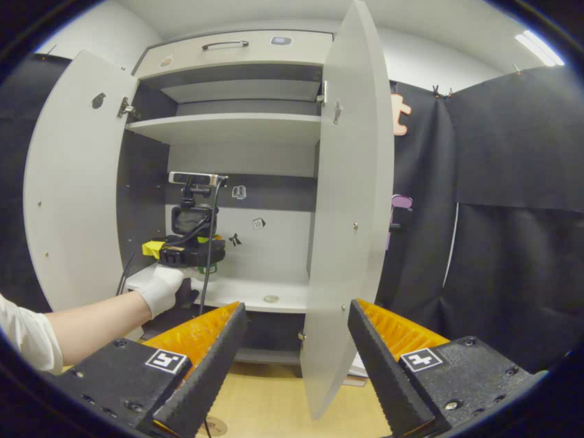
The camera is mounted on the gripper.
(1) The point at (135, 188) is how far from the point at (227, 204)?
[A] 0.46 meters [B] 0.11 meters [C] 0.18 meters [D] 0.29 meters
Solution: [D]
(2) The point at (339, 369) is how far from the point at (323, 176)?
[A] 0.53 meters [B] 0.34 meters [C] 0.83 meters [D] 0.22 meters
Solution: [B]
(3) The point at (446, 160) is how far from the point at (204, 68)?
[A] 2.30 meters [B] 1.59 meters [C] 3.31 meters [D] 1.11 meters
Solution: [D]
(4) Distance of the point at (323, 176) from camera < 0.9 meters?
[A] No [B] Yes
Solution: [B]
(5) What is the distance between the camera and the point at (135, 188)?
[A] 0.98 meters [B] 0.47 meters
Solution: [B]
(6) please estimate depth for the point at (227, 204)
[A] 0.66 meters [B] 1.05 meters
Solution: [A]
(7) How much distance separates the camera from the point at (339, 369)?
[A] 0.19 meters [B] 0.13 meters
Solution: [A]
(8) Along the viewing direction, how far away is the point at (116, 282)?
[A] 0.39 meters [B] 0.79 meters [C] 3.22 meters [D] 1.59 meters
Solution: [A]
